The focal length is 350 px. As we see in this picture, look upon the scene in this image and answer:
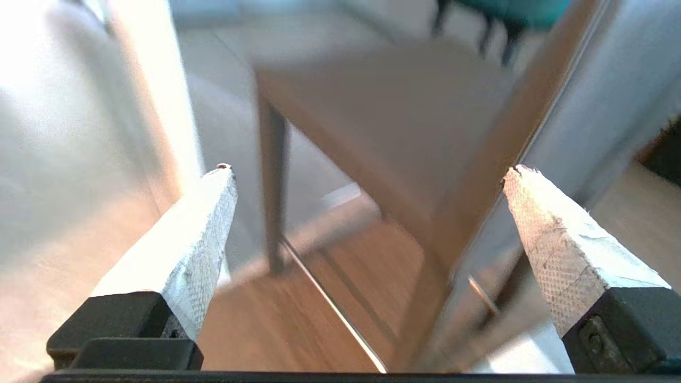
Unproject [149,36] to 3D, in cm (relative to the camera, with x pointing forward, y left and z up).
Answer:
(43.2, 24.2, 20.2)

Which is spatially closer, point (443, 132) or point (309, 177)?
point (443, 132)

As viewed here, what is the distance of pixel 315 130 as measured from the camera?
1.444 ft

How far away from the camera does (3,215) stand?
96.8 centimetres

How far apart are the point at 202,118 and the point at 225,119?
9.1 cm

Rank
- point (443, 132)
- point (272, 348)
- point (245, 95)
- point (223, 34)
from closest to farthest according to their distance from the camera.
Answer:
point (443, 132) < point (272, 348) < point (245, 95) < point (223, 34)

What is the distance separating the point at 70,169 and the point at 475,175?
131.5 cm

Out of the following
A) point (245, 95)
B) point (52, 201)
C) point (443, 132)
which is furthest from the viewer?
point (245, 95)

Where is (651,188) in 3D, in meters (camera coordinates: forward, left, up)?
(1.444, -1.294, 0.037)

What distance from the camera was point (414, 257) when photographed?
103.6 centimetres

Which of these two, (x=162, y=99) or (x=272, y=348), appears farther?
(x=272, y=348)

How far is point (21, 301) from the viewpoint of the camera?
2.611 ft

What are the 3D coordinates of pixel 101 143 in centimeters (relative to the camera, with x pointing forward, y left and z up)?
(124.0, 86.7, 19.3)

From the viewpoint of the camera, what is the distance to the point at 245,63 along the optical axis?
6.097 feet

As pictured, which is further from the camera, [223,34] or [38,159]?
[223,34]

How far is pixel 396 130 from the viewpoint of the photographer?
438mm

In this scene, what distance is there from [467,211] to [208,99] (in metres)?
1.507

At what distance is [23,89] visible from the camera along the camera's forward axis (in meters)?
1.439

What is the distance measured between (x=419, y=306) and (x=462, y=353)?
544 millimetres

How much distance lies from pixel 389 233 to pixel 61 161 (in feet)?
3.660

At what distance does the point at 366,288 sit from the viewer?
93.5 centimetres

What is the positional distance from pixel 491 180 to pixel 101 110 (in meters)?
1.604

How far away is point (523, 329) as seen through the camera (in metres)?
0.916
